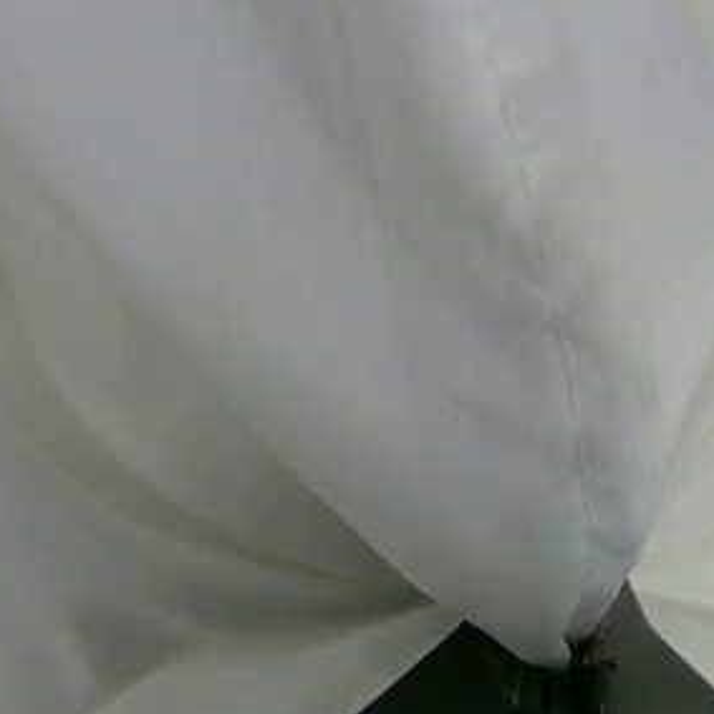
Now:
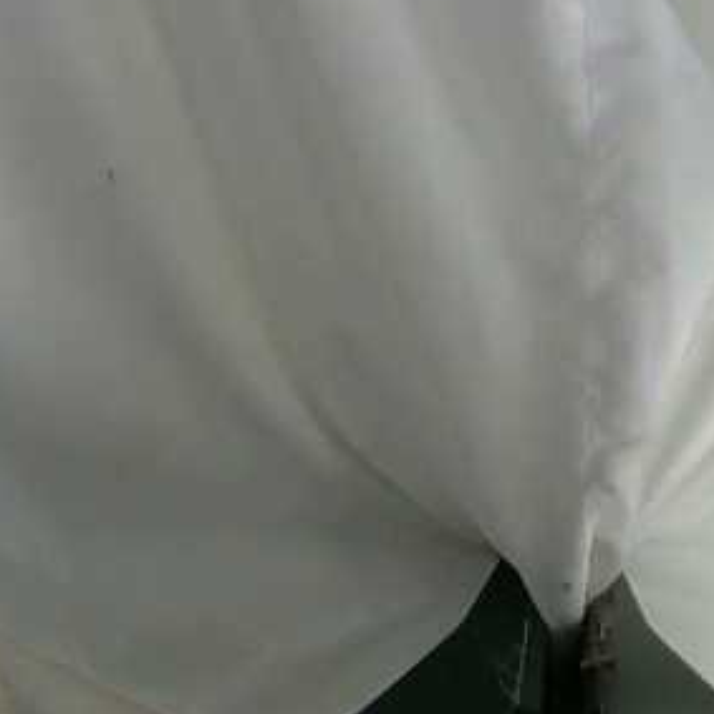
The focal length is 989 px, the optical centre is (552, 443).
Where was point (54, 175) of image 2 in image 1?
out of view
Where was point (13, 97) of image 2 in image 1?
out of view
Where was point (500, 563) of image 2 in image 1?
moved
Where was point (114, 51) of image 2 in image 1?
out of view
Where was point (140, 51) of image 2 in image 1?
out of view
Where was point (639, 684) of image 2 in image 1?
on the gripper
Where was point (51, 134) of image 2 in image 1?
out of view
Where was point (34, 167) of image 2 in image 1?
out of view
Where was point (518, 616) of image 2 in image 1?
on the gripper
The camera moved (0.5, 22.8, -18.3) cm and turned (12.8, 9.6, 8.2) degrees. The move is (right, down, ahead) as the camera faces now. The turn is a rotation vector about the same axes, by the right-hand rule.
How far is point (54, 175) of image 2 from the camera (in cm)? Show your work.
In image 1: out of view, so can't triangulate
Estimated depth ≈ 16.5 cm
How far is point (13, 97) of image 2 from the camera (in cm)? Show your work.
In image 1: out of view, so can't triangulate
Estimated depth ≈ 16.3 cm
